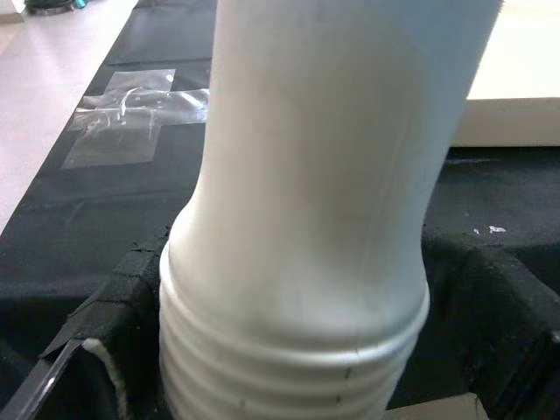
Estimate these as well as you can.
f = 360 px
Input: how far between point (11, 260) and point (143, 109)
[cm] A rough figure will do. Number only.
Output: 14
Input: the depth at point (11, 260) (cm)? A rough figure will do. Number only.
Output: 16
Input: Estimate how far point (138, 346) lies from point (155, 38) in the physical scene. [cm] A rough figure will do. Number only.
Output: 39
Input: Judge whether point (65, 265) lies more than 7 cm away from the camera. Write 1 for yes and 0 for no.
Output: 1
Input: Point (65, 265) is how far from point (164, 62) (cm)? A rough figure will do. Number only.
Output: 23
